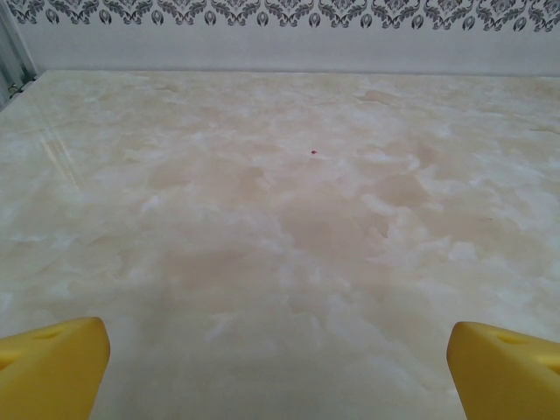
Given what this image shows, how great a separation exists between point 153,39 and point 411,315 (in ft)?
1.33

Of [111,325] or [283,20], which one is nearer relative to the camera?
[111,325]

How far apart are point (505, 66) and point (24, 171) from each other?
0.53m

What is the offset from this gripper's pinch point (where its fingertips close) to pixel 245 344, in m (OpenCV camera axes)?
(-0.015, 0.030, 0.075)

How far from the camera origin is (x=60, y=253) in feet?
0.68

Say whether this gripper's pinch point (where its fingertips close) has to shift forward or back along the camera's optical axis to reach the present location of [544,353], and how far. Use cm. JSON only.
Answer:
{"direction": "back", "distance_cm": 2.1}

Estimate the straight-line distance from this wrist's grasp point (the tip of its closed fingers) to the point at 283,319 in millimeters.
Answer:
88

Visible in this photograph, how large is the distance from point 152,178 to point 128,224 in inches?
1.87

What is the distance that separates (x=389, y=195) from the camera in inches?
9.71

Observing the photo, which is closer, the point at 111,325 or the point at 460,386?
the point at 460,386

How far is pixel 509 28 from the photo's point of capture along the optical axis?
398 mm

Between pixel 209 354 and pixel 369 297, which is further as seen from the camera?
pixel 369 297

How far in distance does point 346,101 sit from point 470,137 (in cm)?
11.8

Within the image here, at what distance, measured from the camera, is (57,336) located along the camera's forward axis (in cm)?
7.9

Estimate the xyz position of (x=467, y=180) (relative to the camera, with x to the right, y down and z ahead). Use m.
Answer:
(0.147, -0.024, 0.260)

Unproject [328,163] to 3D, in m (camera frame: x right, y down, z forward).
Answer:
(0.043, -0.039, 0.273)

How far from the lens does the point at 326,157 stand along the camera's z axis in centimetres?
27.8

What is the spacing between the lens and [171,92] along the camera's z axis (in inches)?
13.90

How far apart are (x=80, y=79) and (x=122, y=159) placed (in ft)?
0.57

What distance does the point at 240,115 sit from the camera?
0.32 m

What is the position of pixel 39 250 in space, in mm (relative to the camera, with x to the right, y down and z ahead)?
(-143, 23, 208)

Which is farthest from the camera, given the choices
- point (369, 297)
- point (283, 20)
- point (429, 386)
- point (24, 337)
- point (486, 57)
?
point (486, 57)

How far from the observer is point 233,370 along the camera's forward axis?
0.525 ft

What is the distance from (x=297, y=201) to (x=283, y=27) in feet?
0.85

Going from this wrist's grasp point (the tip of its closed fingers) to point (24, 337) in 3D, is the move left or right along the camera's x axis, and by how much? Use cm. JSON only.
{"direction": "left", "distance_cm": 5.8}

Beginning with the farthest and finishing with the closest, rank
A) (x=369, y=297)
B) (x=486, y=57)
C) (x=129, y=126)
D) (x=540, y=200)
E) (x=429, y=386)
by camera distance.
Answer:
(x=486, y=57) > (x=129, y=126) > (x=540, y=200) > (x=369, y=297) > (x=429, y=386)

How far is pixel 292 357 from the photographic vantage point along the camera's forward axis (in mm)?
165
